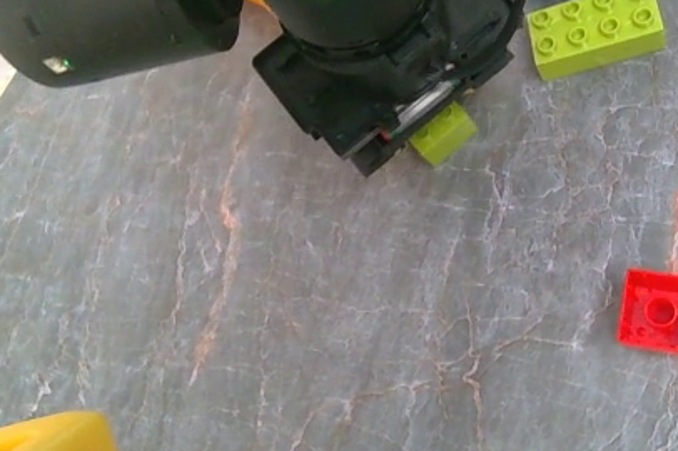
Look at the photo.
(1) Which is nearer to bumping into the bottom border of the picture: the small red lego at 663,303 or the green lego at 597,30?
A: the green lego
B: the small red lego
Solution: B
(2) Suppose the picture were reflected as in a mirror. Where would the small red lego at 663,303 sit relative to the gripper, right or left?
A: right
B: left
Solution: B
